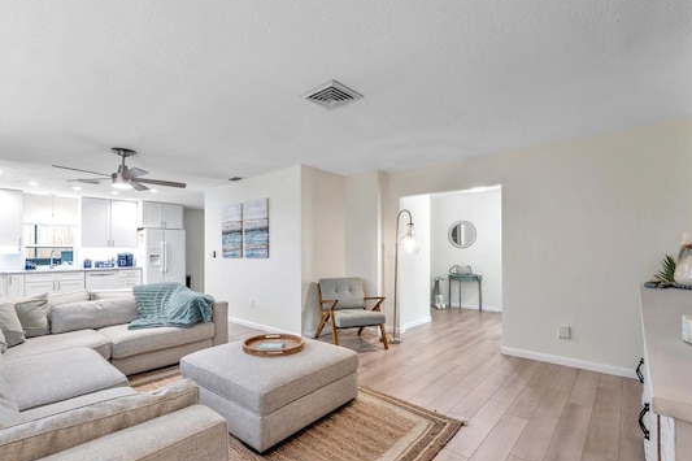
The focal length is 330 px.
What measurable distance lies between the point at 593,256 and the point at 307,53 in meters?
3.27

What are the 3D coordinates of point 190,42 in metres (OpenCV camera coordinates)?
(-0.85, -1.01, 1.76)

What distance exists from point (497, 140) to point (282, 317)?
3.38m

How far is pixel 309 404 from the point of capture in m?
2.08

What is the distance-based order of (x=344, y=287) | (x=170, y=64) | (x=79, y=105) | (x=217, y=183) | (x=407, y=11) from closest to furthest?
1. (x=407, y=11)
2. (x=170, y=64)
3. (x=79, y=105)
4. (x=344, y=287)
5. (x=217, y=183)

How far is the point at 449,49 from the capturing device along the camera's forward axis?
1.93 m

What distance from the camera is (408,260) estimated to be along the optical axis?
4990 millimetres

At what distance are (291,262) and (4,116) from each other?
3100mm

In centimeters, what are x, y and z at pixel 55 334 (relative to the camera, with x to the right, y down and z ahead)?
(-271, 97, 280)

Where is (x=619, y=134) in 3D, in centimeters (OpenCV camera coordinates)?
(252, -88, 330)

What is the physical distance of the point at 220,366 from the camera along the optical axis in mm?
2111

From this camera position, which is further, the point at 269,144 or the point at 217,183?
the point at 217,183

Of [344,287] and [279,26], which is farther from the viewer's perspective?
[344,287]

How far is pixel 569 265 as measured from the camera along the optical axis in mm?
3498

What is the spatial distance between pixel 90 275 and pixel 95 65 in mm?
5289

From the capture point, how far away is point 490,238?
6714 mm

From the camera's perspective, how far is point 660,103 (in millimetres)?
2714

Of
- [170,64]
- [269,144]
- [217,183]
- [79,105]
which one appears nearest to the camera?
[170,64]

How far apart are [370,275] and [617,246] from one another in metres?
2.65

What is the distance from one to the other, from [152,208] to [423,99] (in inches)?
254

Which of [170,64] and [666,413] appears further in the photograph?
[170,64]

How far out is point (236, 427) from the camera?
6.27ft

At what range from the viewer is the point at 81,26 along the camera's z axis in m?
1.59
